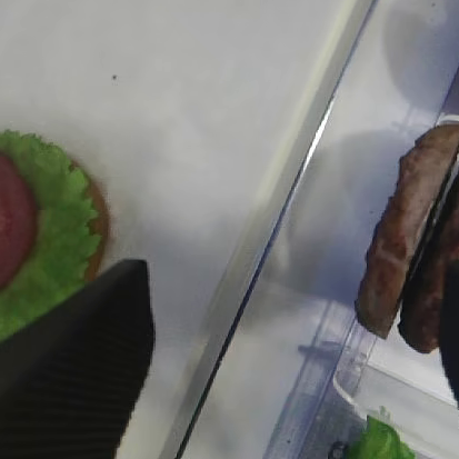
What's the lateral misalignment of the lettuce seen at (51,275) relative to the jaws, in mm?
It comes to 128 mm left.
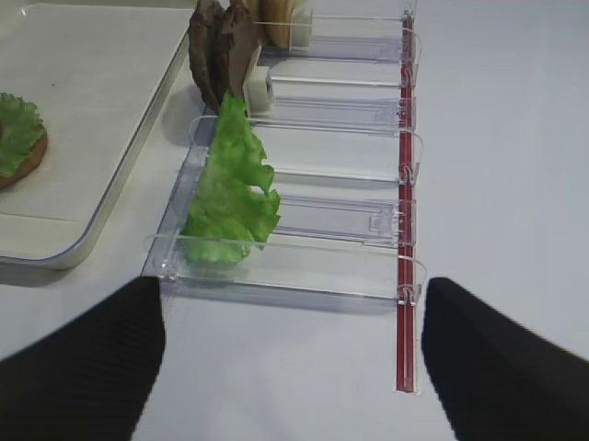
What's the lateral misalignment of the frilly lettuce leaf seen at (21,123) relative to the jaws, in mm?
It comes to 234 mm left.
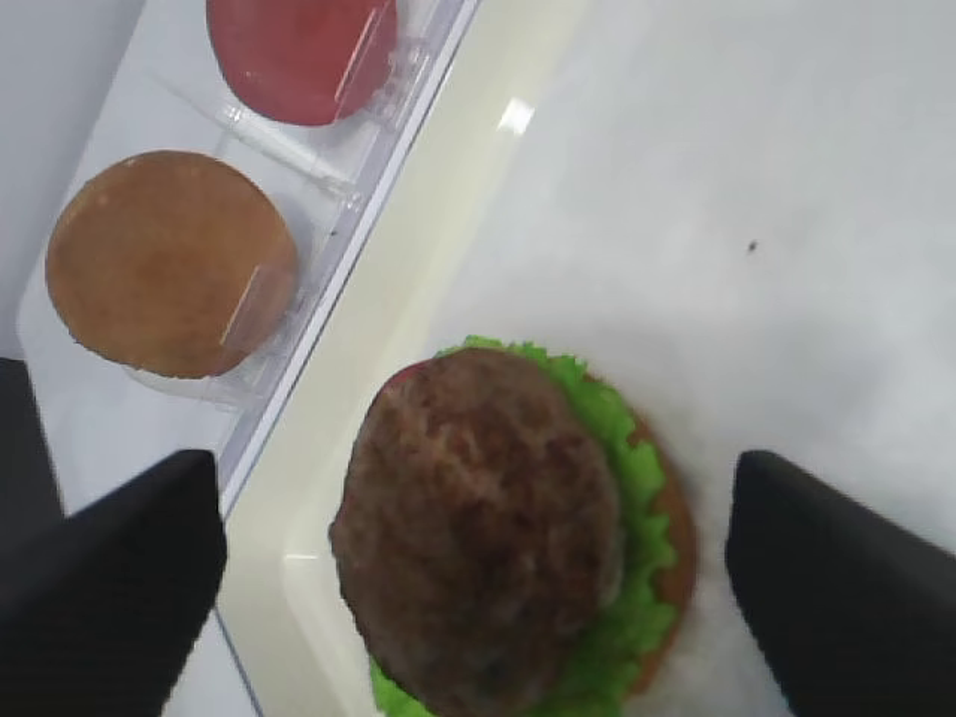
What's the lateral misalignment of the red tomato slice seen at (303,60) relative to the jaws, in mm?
It comes to 71 mm left.
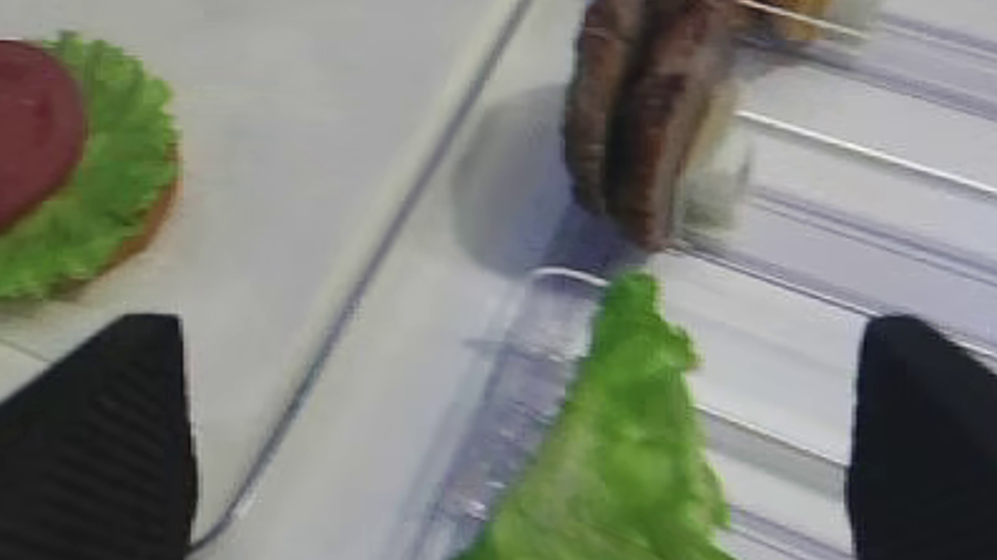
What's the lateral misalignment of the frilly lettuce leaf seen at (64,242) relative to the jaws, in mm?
It comes to 154 mm left.
